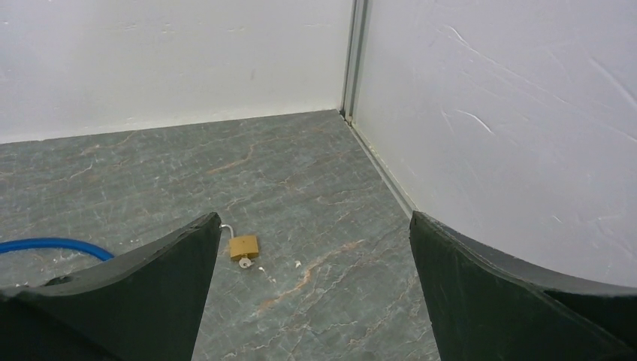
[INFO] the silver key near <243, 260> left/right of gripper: left
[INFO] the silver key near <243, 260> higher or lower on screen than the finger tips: lower
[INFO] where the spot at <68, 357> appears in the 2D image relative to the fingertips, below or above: below
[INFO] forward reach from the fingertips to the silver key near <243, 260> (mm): 103
